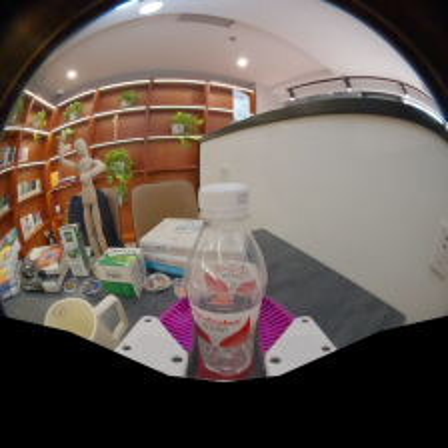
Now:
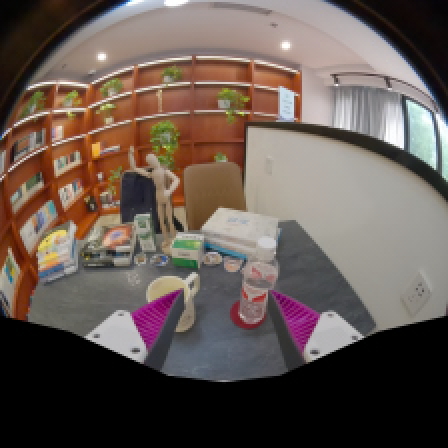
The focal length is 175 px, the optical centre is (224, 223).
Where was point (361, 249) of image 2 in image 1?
[363, 233]
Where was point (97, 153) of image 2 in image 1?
[55, 182]
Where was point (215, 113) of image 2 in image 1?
[168, 138]
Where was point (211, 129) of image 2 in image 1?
[164, 156]
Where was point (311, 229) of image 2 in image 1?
[286, 232]
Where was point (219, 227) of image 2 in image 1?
[162, 237]
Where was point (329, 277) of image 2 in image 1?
[328, 282]
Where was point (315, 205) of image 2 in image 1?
[286, 201]
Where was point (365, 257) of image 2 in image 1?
[371, 241]
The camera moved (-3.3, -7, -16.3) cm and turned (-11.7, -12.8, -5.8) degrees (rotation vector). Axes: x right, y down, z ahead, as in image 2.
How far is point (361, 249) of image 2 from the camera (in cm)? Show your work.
In image 1: (363, 233)
Lens distortion: too large to triangulate
Depth by eye ≈ 38.0 cm
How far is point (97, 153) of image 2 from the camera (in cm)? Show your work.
In image 1: (55, 182)
Lens distortion: too large to triangulate
Depth by eye ≈ 192.2 cm
